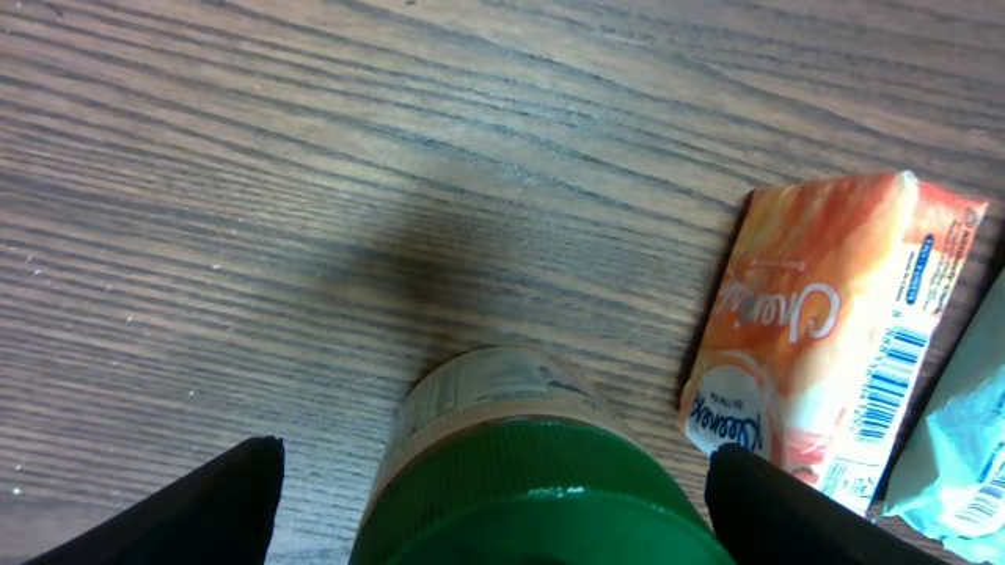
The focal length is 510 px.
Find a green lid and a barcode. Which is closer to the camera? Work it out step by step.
Green lid: at (539, 492), depth ~ 6.6 cm
Barcode: at (902, 352), depth ~ 10.6 cm
Depths: 6.6 < 10.6
Closer: green lid
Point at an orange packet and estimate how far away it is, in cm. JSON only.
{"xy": [853, 244], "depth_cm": 10.7}
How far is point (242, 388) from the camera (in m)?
0.146
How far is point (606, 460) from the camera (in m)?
0.075
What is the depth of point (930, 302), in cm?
10.5
